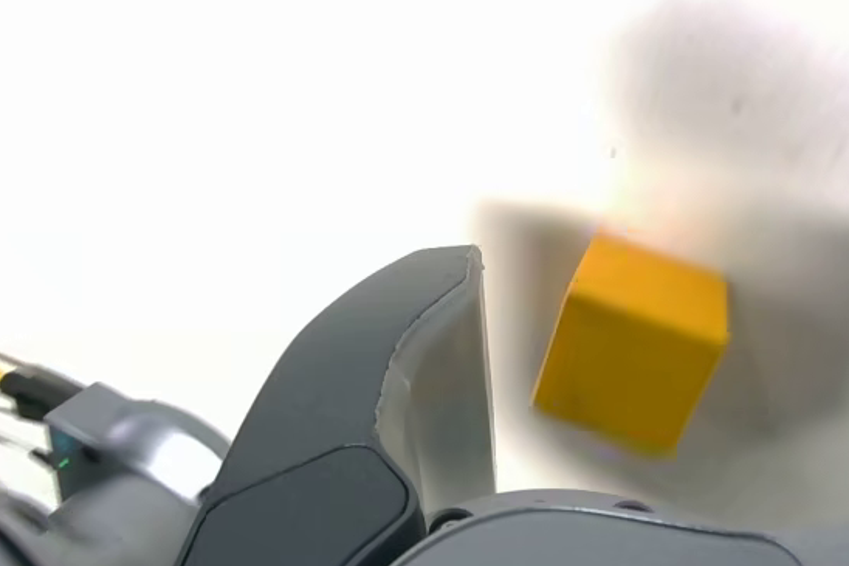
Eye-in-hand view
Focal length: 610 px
Input: What gripper opening do I need for the yellow cube? Use cm. A rough figure will do. Leave out the unit.
Output: 4
Input: What's the depth to the yellow cube? Use cm. A rough figure will do. Leave out the unit.
Output: 15
